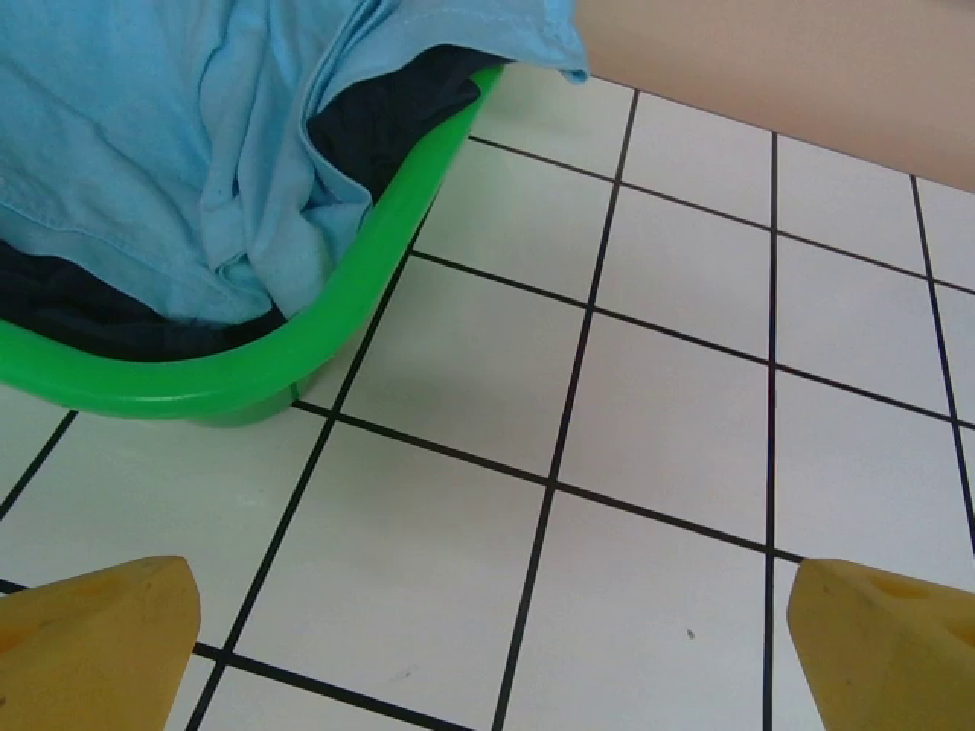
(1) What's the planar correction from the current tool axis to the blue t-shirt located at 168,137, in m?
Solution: 0.134 m to the left, 0.048 m up
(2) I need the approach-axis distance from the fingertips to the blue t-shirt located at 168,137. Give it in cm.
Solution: 19.5 cm
